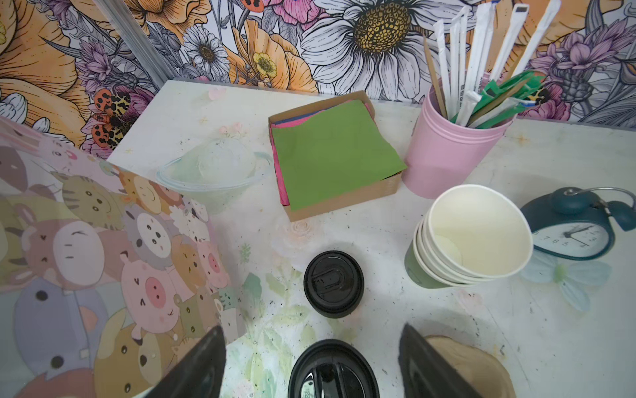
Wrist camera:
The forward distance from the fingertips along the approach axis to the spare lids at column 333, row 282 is 17.6 cm.
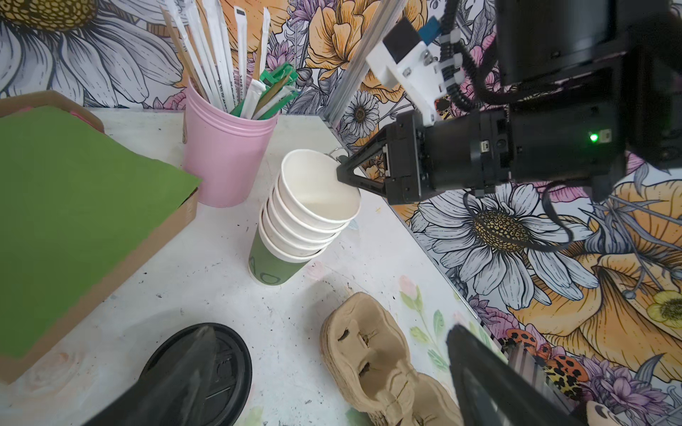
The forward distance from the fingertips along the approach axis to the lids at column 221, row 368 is 7.1 cm.
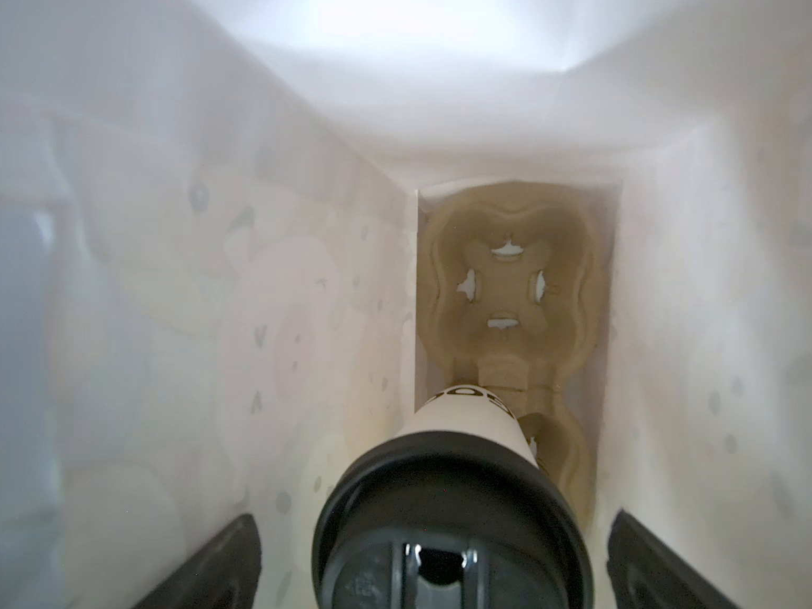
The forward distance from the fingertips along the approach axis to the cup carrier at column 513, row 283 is 13.4 cm.
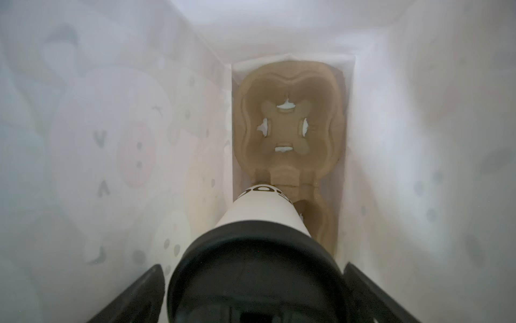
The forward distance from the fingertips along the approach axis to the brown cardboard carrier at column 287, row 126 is 13.7 cm.
